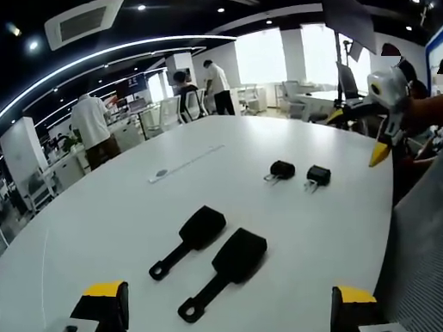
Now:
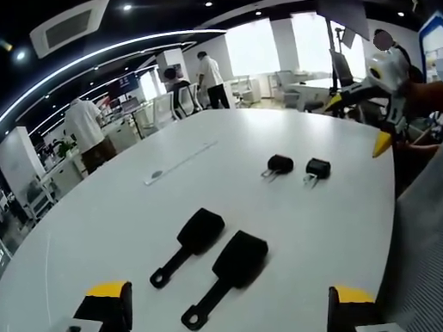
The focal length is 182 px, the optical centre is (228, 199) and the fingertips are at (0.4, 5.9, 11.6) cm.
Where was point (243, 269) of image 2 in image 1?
[242, 265]
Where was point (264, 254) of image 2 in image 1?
[263, 251]
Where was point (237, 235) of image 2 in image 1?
[238, 232]
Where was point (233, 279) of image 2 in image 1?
[232, 274]
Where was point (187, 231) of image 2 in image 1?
[188, 227]
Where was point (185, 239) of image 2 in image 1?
[186, 234]
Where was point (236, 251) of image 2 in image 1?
[235, 248]
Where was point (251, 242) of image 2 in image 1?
[251, 240]
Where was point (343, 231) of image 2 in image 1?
[341, 234]
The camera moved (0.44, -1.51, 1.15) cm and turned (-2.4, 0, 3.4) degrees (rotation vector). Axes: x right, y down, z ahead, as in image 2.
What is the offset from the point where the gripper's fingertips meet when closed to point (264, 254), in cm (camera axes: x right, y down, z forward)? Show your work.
In image 1: (263, 251)
Lens distortion: small
With the camera's turn undone = (263, 251) rotated by (2.4, 0, -3.4) degrees = (265, 241)
Shift in y = 241 - 254 = -13 px
Pixels from centre = 241 - 199 = 42 px
Depth = (focal length * move down - pixels from centre * move ahead) / shift = (182 * (-1.51) - 42 * 1.15) / (-13) = (-274.82 - 48.3) / (-13) = -323.12 / (-13) = 24.9 cm
Right of the camera: about 5.1 cm
Down from the camera: about 7.8 cm
Offset = (right, down, depth) - fingertips = (5.1, 7.8, 24.9) - (0.4, 5.9, 11.6) = (4.7, 1.9, 13.3) cm
Would closing now pinch that exact spot? no
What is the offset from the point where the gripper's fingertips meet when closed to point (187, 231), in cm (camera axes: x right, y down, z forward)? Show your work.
In image 1: (188, 227)
Lens distortion: small
With the camera's turn undone = (188, 227) rotated by (2.4, 0, -3.4) degrees = (190, 222)
Shift in y = 222 - 231 = -9 px, too small to triangulate
Estimated depth: about 29.1 cm
Right of the camera: about -6.9 cm
Down from the camera: about 5.3 cm
Offset = (right, down, depth) - fingertips = (-6.9, 5.3, 29.1) - (0.4, 5.9, 11.6) = (-7.3, -0.6, 17.5) cm
Would closing now pinch that exact spot? no
